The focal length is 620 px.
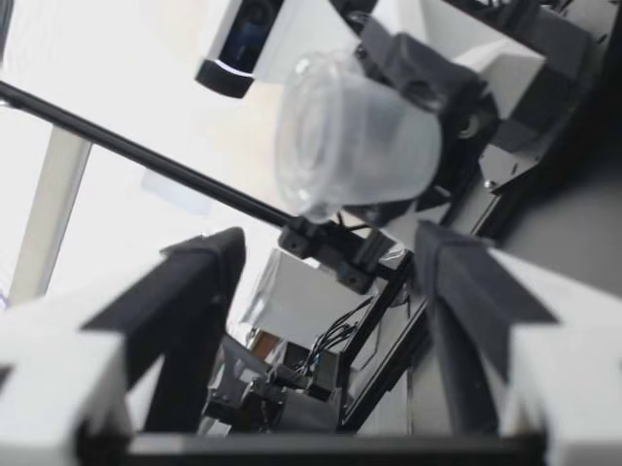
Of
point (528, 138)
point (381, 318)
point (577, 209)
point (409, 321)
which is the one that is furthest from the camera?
point (381, 318)

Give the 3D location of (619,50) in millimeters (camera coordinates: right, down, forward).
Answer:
(256, -158, 508)

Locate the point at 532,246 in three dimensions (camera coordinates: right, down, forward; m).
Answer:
(0.193, 0.003, 0.533)

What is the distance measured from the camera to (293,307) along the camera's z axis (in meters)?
1.193

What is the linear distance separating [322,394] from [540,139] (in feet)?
1.575

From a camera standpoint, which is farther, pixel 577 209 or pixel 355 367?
pixel 355 367

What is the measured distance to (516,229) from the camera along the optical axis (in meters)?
0.587

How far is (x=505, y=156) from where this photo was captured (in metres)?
0.622

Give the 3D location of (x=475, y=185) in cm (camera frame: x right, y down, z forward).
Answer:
(20.8, -7.0, 76.9)

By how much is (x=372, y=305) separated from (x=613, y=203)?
523mm

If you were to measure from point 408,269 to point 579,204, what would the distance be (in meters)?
0.413

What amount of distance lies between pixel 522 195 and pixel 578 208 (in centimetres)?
12.1

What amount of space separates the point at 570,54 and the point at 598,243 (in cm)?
20.3

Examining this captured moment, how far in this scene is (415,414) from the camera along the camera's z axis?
24.39 inches

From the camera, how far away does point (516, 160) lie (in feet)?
1.955

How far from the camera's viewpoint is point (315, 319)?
1197mm

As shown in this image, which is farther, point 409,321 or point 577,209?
point 409,321

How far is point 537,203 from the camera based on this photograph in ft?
1.849

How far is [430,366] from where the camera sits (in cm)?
64.1

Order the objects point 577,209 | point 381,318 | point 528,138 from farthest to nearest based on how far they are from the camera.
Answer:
point 381,318
point 528,138
point 577,209

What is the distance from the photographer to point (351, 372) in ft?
3.077

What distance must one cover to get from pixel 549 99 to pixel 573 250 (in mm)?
163

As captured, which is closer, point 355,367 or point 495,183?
point 495,183
